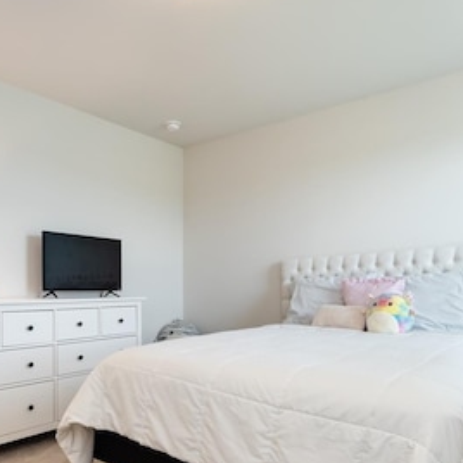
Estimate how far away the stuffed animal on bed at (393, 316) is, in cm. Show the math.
Opposite edges: (366, 313), (414, 313)
Physical span: about 29.9 cm
Span in pixels = 414 - 366 = 48 px
Focal length: about 440 px
Depth = focal length * physical span / span in pixels = 440 * 29.9 / 48 = 274.1 cm
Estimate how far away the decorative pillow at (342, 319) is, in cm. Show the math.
Opposite edges: (314, 315), (365, 320)
Physical span: about 35.0 cm
Span in pixels = sqrt((365 - 314)^2 + (320 - 315)^2) = 51 px
Depth = focal length * physical span / span in pixels = 440 * 35.0 / 51 = 302.0 cm
